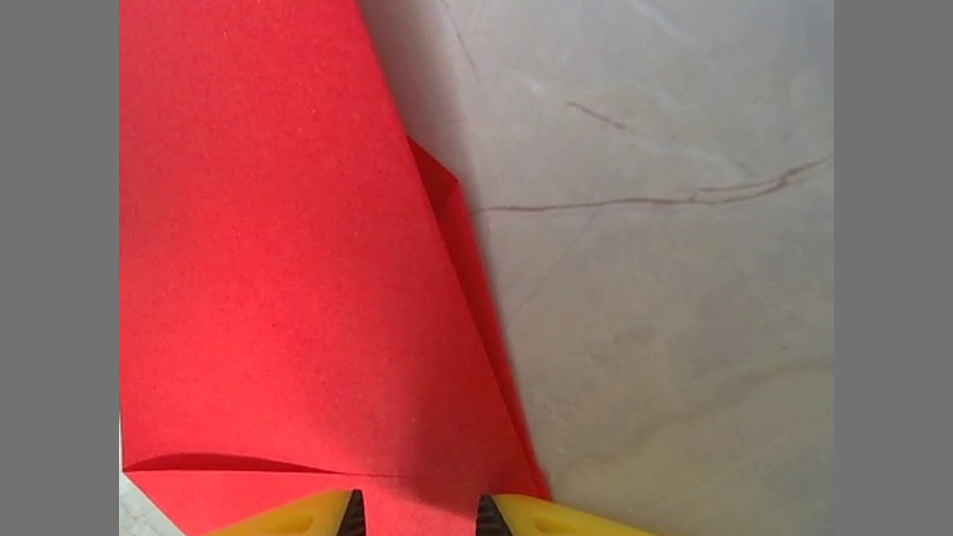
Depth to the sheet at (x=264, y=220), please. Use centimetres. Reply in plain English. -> Seen from the camera, the sheet at (x=264, y=220) lies at a depth of 9.5 centimeters.
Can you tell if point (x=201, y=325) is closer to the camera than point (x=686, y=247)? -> no
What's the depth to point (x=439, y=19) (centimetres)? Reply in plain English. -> The range from the camera to point (x=439, y=19) is 7.3 centimeters.
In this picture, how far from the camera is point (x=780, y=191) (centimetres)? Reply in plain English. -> Point (x=780, y=191) lies at roughly 6.1 centimeters from the camera.
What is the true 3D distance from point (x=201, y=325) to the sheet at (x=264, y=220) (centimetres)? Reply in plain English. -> As the crow flies, point (x=201, y=325) to the sheet at (x=264, y=220) is 3.2 centimeters.
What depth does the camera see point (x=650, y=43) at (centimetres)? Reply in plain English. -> Point (x=650, y=43) has a depth from the camera of 6.3 centimeters.
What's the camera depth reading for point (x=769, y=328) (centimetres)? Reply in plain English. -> Along the camera's viewing axis, point (x=769, y=328) is 6.5 centimeters out.
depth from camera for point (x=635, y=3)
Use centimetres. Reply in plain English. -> Point (x=635, y=3) appears at a camera distance of 6.2 centimeters.
